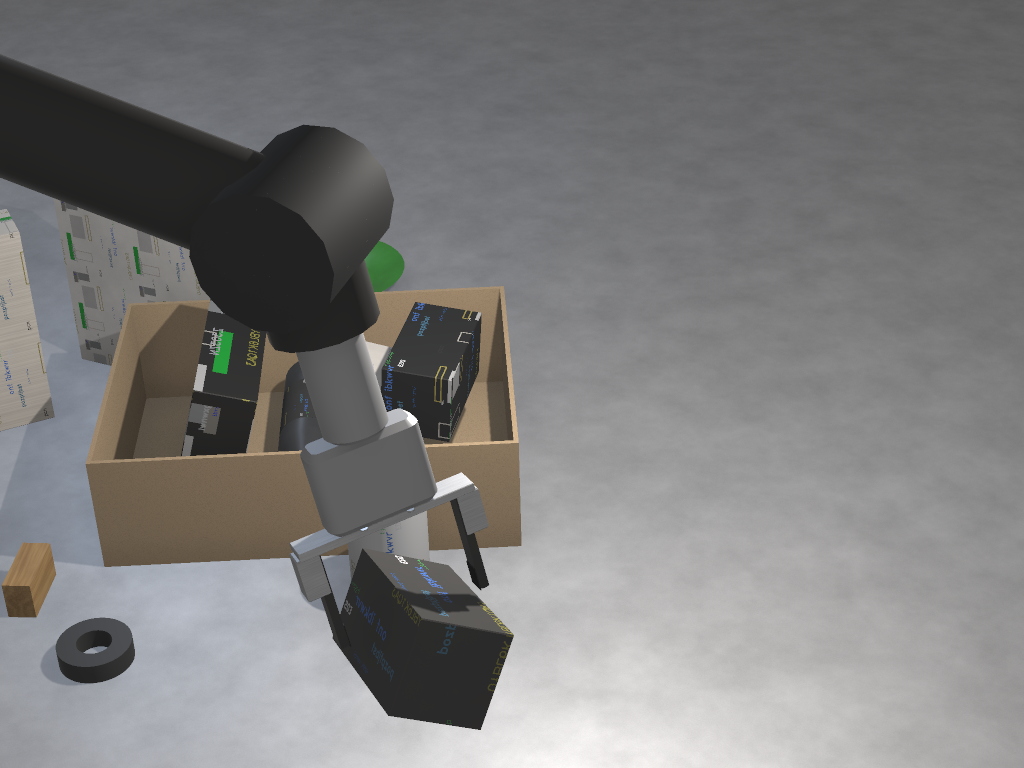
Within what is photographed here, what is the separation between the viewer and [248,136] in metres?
2.56

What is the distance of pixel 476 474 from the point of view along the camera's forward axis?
169.1 centimetres

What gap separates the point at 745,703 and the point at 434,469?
0.36 m

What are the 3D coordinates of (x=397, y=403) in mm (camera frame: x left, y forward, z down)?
(111, 1747, 19)

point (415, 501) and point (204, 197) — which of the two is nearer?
point (204, 197)

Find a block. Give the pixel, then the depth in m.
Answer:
(29,580), 1.653 m

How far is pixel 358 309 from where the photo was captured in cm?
113.3

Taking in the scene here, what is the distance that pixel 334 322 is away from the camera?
3.690 ft

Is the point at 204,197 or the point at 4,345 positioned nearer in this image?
the point at 204,197

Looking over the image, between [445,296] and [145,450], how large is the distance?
1.163ft

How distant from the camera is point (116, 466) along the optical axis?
166.6 cm

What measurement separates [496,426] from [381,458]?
0.73 metres

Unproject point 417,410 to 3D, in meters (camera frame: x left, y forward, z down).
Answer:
(0.091, 1.746, 0.026)

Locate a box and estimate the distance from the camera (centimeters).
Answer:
(433, 367), 173.4 centimeters

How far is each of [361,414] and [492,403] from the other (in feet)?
2.58

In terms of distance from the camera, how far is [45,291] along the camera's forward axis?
2.19 meters

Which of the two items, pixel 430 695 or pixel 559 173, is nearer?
pixel 430 695

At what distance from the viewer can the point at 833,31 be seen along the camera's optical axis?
2.85 metres

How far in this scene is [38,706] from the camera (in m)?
1.56
